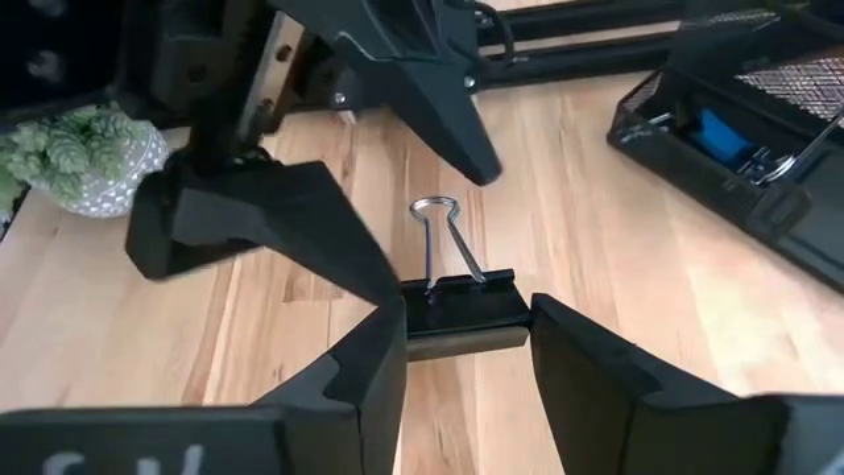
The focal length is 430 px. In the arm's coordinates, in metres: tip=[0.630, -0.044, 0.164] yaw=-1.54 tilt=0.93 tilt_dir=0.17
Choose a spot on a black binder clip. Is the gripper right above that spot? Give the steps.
Black binder clip: at (459, 312)
Where the gripper would land: (471, 311)
Offset right in the picture ≈ -0.003 m
Offset up in the picture ≈ 0.000 m
Picture right, in the arm's axes = (cos(yaw), sin(yaw)) = (cos(-1.54), sin(-1.54)) = (0.031, -1.000)
Picture up, in the arm's axes = (-sin(yaw), cos(yaw)) = (1.000, 0.031)
Move = offset right × picture right + offset up × picture up = -0.003 × (0.031, -1.000) + 0.000 × (1.000, 0.031) = (0.000, 0.003) m
Target = tip + move = (0.630, -0.044) + (0.000, 0.003) = (0.630, -0.041) m
Distance to move = √(0.000² + 0.003²) = 0.003 m
Lined up (within 0.02 m)? 0.003 < 0.02, so yes
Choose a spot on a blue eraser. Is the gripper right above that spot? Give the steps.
Blue eraser: at (724, 133)
Where the gripper would land: (471, 311)
Offset right in the picture ≈ 0.153 m
Offset up in the picture ≈ 0.152 m
Picture right, in the arm's axes = (cos(yaw), sin(yaw)) = (cos(-1.54), sin(-1.54)) = (0.031, -1.000)
Picture up, in the arm's axes = (-sin(yaw), cos(yaw)) = (1.000, 0.031)
Move = offset right × picture right + offset up × picture up = 0.153 × (0.031, -1.000) + 0.152 × (1.000, 0.031) = (0.157, -0.148) m
Target = tip + move = (0.630, -0.044) + (0.157, -0.148) = (0.787, -0.192) m
Distance to move = √(0.157² + (-0.148)²) = 0.216 m
Lined up (within 0.02 m)? 0.216 ≥ 0.02, so no
